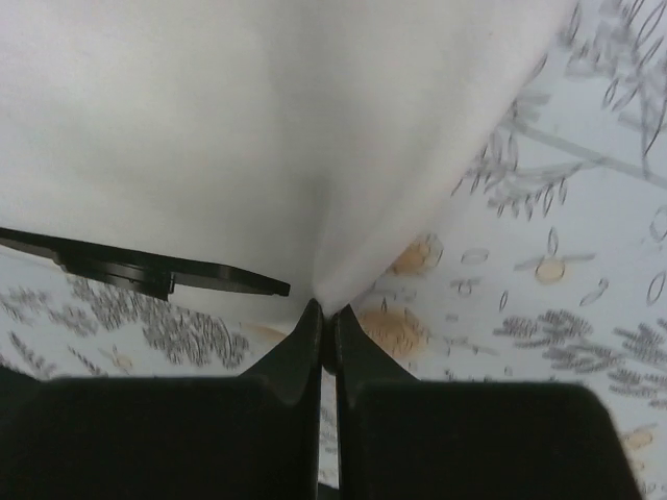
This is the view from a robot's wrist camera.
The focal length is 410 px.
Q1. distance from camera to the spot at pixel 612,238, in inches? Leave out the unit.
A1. 5.0

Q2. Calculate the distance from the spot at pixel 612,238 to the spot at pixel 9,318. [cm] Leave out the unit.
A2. 24.9

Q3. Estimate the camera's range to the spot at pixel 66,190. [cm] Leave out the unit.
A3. 14.0

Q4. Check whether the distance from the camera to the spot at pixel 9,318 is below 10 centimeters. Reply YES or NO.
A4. NO

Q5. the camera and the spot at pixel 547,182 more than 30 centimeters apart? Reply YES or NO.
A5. NO

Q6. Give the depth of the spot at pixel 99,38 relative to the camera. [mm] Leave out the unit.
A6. 117

